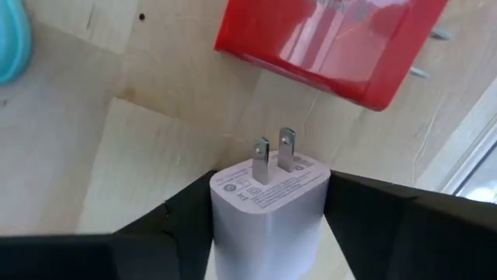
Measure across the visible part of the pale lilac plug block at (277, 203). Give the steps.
Physical size ≈ 4.2 cm
Edge pixels: (211, 203), (324, 203)
Size in pixels = 324 − 211 = 113 px
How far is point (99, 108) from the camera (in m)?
0.089
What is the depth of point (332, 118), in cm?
10.2
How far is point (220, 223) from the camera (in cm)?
8.3
